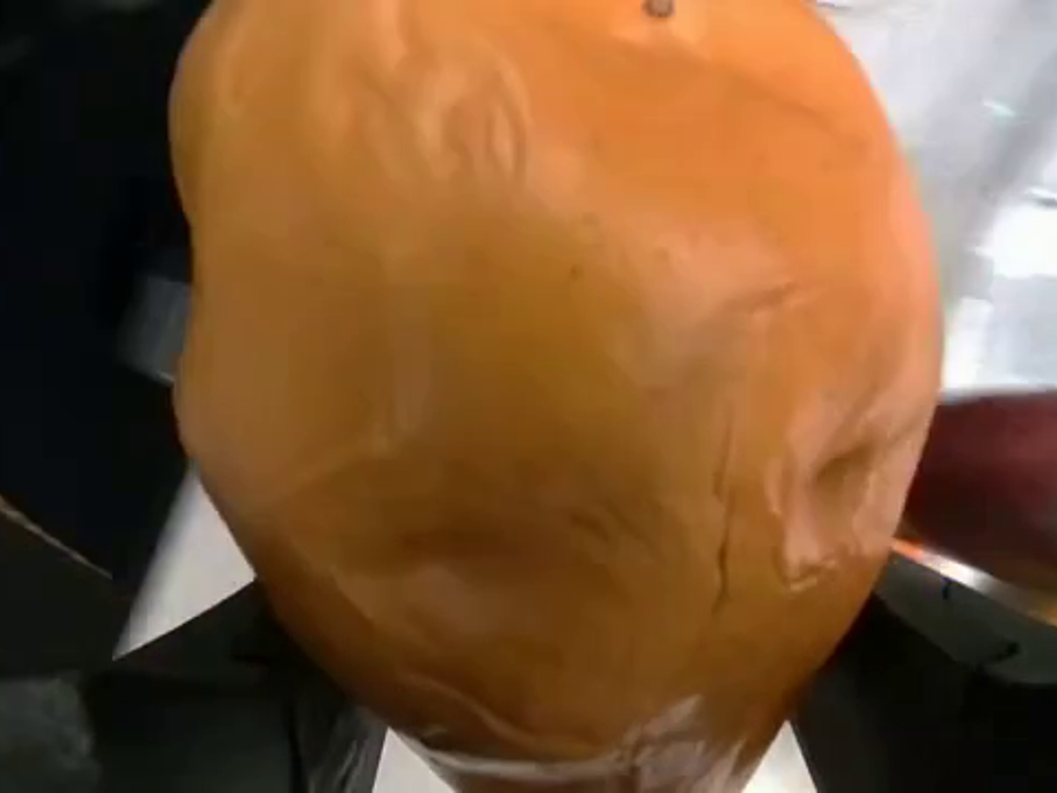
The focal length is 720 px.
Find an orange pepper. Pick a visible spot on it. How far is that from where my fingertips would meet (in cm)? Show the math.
Where the fingertips would meet: pixel (575, 523), depth ≈ 10.9 cm
Orange pepper: pixel (553, 377), depth ≈ 6.0 cm
Forward = object depth - fingertip depth = 6.0 - 10.9 = -4.9 cm
Right of the fingertips ≈ -0.7 cm
Down from the fingertips ≈ -2.0 cm
Total distance = sqrt(forward^2 + right^2 + down^2) = sqrt((-4.9)^2 + (-0.7)^2 + (-2.0)^2) = 5.3 cm
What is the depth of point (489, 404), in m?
0.06
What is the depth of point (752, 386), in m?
0.06
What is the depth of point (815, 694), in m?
0.08
